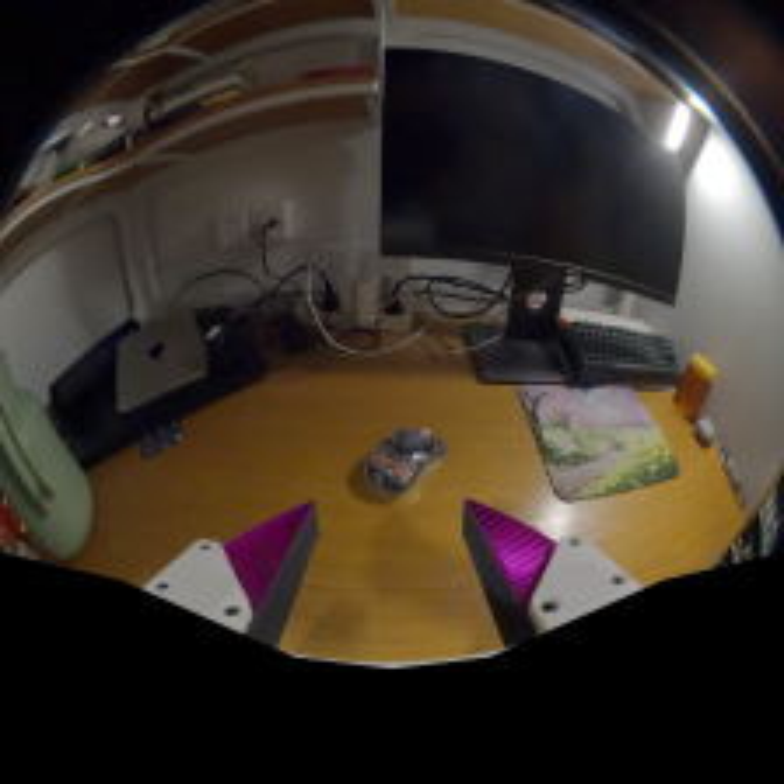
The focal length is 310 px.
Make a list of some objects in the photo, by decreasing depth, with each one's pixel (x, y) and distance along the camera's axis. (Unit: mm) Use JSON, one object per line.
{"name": "white wall outlet", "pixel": [232, 225], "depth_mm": 516}
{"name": "white wall outlet", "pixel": [281, 211], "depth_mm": 511}
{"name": "black cable", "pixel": [495, 299], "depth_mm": 506}
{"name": "black keyboard", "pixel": [596, 351], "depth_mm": 441}
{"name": "silver laptop", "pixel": [152, 362], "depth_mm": 399}
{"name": "floral mouse pad", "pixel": [596, 442], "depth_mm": 353}
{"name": "gray game controller", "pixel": [404, 456], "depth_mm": 312}

